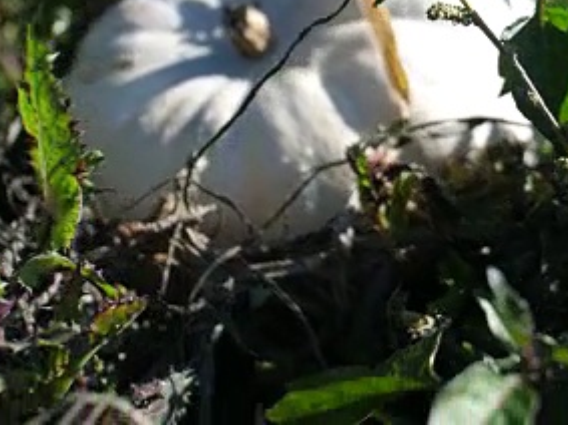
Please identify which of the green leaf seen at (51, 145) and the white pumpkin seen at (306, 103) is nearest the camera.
The green leaf.

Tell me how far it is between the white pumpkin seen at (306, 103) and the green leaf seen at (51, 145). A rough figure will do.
Approximately 24 cm.

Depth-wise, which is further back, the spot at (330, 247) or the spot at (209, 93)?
The spot at (209, 93).

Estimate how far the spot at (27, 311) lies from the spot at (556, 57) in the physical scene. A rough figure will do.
Approximately 23 cm.

